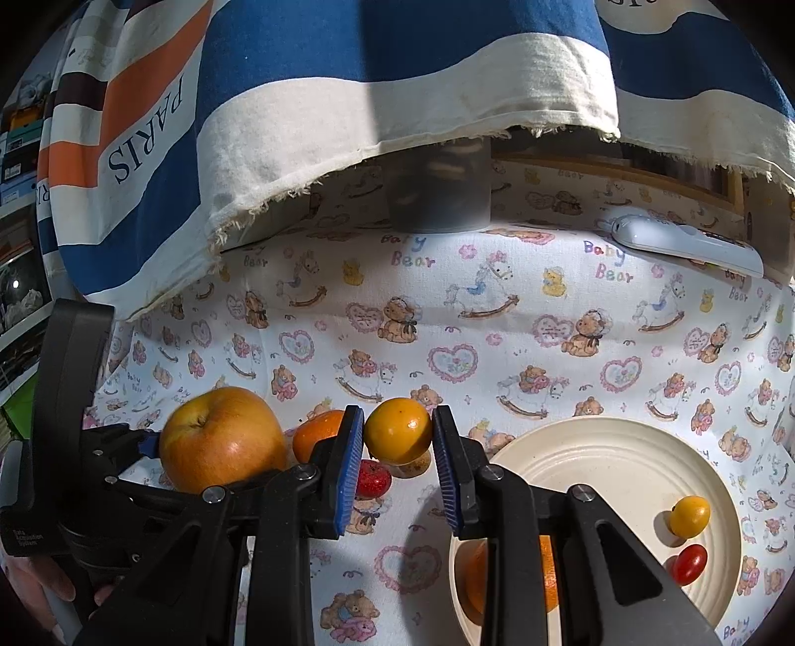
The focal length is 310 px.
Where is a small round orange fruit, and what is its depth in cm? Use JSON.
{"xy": [398, 431], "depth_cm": 10.9}
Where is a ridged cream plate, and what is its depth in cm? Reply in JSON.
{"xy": [621, 458], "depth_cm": 15.9}
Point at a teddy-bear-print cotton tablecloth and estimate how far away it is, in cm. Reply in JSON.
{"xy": [497, 328], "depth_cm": 19.5}
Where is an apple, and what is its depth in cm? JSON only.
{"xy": [221, 441], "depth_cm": 13.3}
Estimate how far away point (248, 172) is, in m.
0.088
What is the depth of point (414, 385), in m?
0.234
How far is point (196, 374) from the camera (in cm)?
29.7
